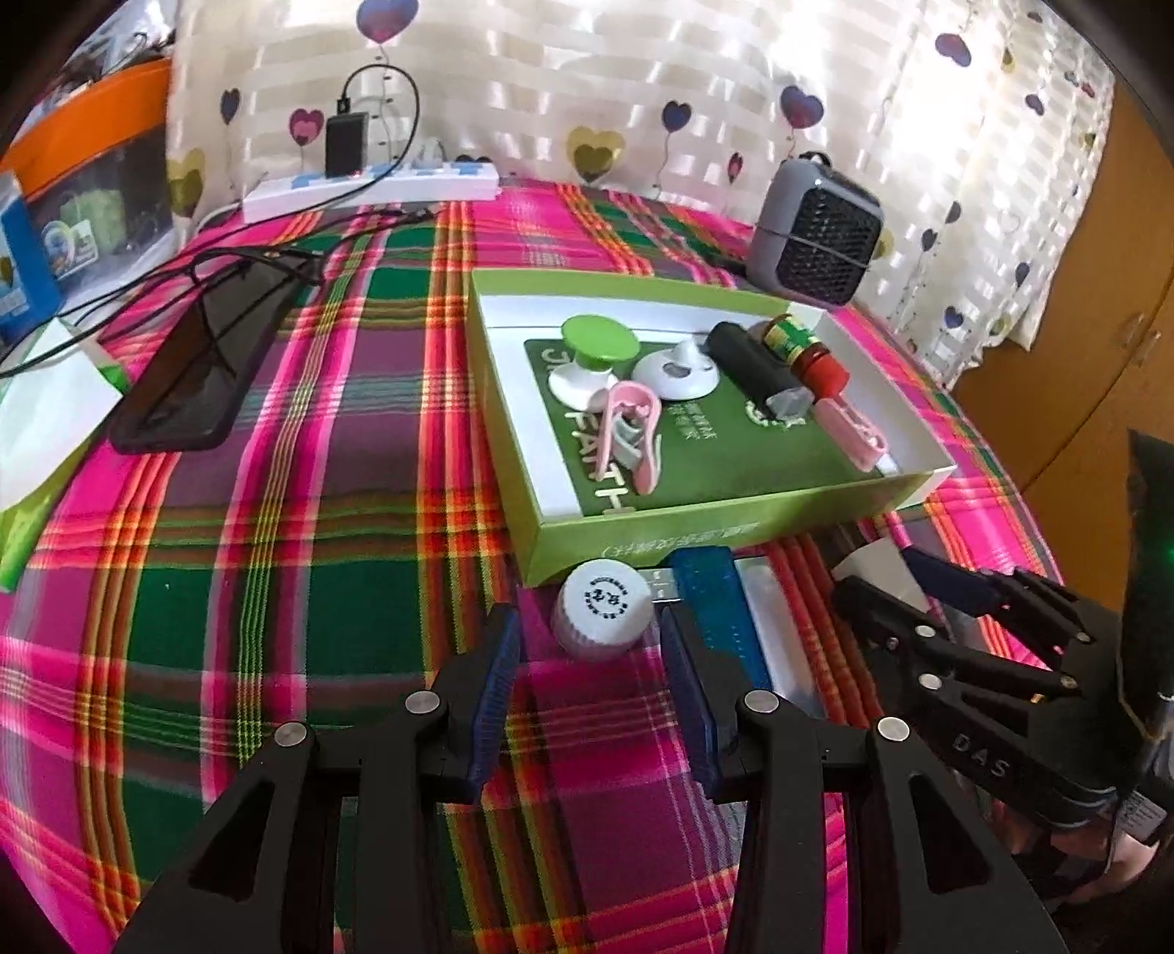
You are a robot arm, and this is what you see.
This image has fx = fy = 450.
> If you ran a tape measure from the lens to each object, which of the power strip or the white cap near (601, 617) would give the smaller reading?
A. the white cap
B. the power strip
A.
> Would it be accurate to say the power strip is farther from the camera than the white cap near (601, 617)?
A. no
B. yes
B.
